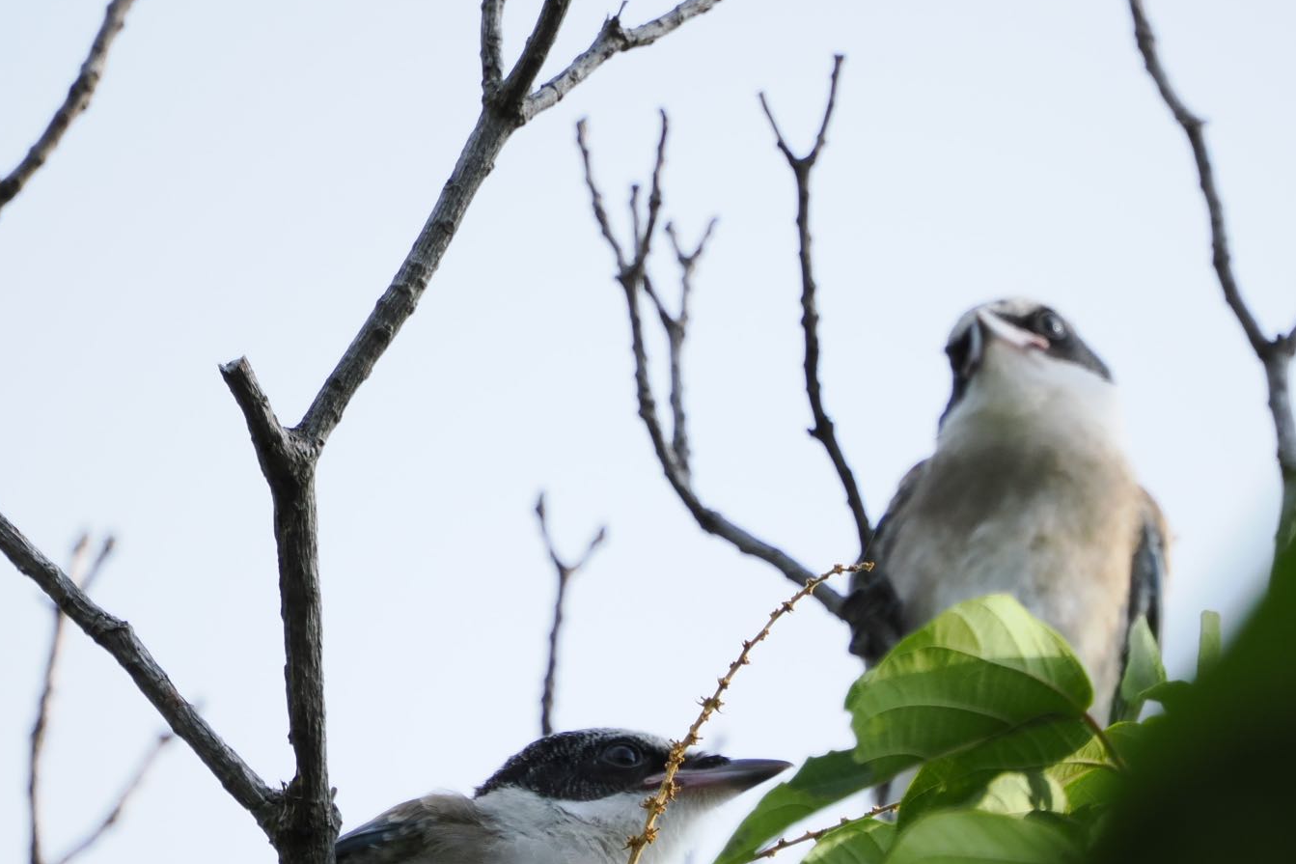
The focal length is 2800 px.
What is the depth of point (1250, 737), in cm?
19.3
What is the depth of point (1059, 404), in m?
0.59
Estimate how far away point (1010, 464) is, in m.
0.58
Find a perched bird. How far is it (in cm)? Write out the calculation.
Location: (1023, 501)
Endpoints: (1027, 299), (1094, 714)
Apparent span = √((1094 - 1027)² + (714 - 299)²) = 420 px
Actual span ≈ 8.8 cm
Depth = focal length · actual span / apparent span = 2800 · 8.8 / 420 = 58.7 cm
